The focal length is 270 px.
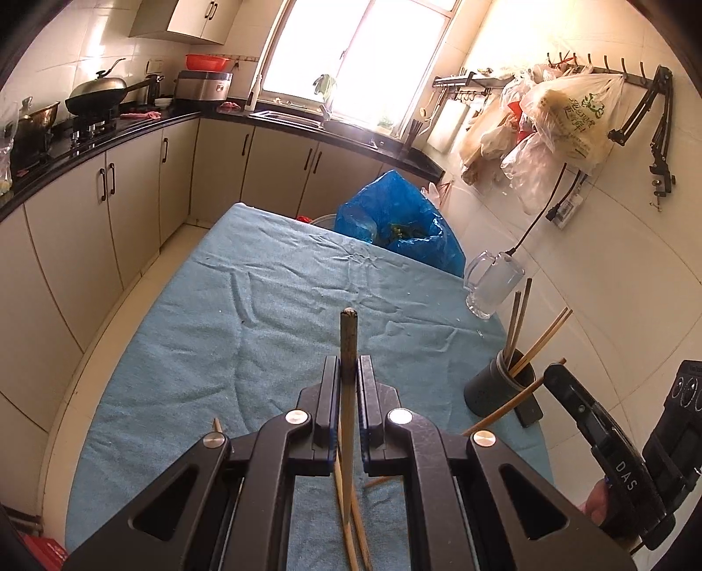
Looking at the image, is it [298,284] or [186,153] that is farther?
[186,153]

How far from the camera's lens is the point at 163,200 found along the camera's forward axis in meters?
1.12

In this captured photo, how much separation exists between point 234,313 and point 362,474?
0.27 metres

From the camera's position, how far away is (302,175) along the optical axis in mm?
1395

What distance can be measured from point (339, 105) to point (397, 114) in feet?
1.41

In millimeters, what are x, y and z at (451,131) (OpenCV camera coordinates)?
(600, -952, 1287)

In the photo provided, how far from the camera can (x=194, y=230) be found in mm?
1549

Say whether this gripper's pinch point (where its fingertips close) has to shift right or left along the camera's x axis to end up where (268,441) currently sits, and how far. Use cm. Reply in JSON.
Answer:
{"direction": "left", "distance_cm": 2.3}

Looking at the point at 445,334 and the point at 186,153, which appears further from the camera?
the point at 186,153

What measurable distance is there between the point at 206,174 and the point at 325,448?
1.72 m

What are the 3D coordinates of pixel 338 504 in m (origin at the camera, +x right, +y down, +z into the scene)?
(-0.011, 0.221, 0.220)

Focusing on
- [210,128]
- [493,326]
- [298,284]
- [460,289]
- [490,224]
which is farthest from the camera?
[210,128]

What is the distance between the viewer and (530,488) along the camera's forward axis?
43mm

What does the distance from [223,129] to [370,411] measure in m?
1.61

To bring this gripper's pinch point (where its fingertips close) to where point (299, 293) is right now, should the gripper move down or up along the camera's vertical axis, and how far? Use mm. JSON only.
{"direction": "up", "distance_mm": 36}

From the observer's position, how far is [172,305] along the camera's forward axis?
318 millimetres

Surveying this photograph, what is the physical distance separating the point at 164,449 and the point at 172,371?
96 mm

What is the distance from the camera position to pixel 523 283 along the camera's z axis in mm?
688

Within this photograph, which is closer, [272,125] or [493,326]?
[493,326]

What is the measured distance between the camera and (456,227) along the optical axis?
1141 millimetres

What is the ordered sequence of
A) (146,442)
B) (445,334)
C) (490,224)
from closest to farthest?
(146,442)
(445,334)
(490,224)

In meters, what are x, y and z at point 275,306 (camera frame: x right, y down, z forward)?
(-0.110, 0.019, 0.397)

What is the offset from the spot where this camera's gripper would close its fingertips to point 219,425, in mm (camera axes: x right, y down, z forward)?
(-136, 104, 106)

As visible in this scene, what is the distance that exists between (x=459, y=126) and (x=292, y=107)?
113.4cm

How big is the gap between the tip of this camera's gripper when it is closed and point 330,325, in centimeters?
28.1

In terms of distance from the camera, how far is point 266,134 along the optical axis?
122.5 cm

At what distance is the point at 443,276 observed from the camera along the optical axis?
667 mm
